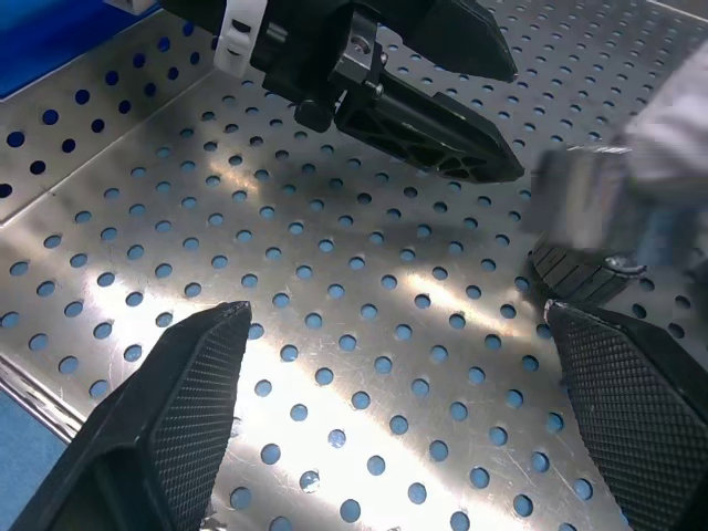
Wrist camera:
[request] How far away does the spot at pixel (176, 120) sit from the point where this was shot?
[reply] 0.223 metres
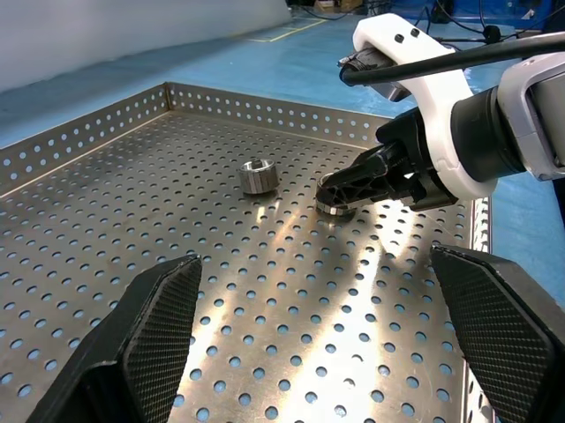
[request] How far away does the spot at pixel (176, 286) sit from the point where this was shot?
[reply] 0.084 metres
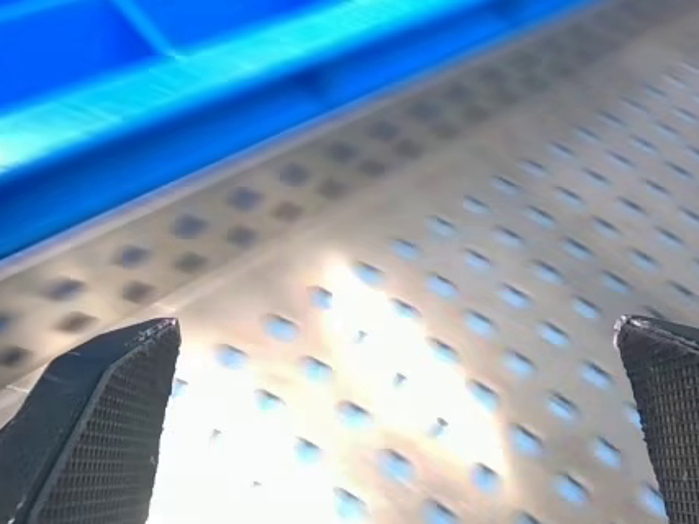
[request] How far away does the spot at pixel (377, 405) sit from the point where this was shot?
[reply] 0.174 metres
